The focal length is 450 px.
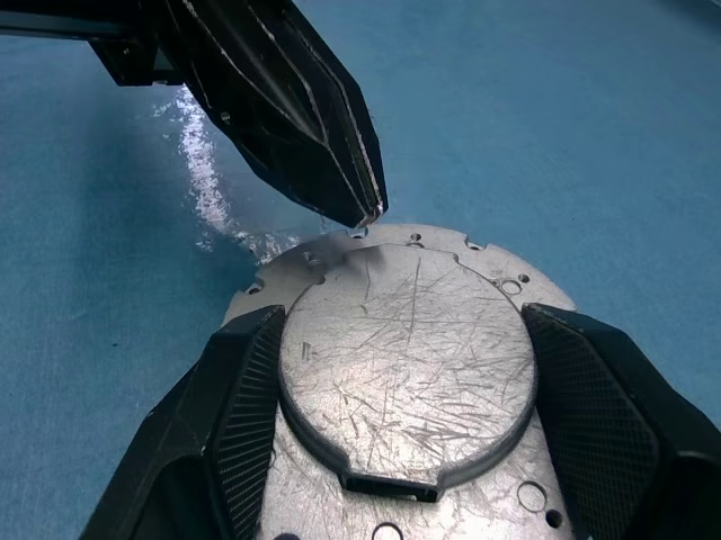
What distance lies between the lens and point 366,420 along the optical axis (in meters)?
0.084

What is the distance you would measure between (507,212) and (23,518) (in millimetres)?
193

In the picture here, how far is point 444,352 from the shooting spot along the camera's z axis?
0.307 feet

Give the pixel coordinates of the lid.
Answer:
(408, 366)

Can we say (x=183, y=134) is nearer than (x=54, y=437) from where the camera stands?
No

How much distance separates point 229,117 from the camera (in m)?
0.096

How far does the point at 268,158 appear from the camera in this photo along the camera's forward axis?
0.099 meters

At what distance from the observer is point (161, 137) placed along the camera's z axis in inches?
8.27

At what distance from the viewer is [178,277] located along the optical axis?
0.157 metres

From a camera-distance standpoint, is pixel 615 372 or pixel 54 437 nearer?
pixel 615 372

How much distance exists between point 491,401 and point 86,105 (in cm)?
23.9

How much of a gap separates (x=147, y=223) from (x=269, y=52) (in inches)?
4.32

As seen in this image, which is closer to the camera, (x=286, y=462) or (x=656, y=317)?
(x=286, y=462)

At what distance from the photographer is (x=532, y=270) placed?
12.0 cm

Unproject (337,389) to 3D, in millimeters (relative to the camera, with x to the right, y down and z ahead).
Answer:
(-4, 24, 88)

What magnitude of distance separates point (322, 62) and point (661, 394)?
0.285ft

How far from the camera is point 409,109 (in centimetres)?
23.7

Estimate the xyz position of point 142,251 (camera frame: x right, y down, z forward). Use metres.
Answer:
(-0.079, -0.007, 0.164)
